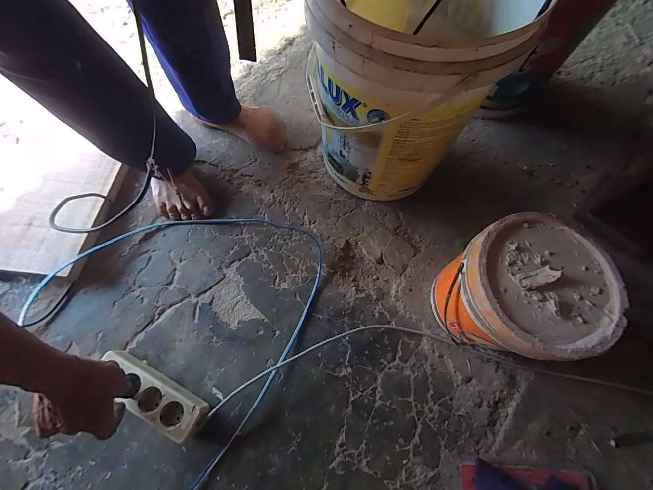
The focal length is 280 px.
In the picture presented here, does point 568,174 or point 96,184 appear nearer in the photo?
point 96,184

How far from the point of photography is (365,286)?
57.9 cm

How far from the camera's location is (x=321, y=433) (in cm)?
47.7

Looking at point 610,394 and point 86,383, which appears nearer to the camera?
point 86,383

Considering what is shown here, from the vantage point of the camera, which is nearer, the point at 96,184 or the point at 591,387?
the point at 591,387

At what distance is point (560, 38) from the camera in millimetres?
573

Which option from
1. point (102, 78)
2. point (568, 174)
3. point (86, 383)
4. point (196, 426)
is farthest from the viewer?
point (568, 174)

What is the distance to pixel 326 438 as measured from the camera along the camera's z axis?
0.475 metres

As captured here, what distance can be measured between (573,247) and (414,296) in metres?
0.258

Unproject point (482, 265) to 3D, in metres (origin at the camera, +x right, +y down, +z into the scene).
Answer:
(0.209, 0.027, 0.376)

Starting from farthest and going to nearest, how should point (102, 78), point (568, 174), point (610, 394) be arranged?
point (568, 174) → point (610, 394) → point (102, 78)

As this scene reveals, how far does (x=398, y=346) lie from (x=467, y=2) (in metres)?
0.611

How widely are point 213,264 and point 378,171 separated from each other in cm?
38.0

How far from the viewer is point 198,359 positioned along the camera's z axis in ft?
1.693

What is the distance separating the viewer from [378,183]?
22.11 inches

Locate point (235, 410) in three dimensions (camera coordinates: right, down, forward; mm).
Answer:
(-156, 284, 484)

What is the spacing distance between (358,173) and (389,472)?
524 mm

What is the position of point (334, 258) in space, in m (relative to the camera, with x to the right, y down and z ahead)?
(0.017, 0.027, 0.593)

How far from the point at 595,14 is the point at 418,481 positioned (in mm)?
894

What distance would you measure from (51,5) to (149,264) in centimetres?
41.1

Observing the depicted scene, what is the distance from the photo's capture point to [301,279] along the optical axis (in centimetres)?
57.6

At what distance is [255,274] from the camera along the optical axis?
57.7 cm

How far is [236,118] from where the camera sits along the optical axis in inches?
25.28
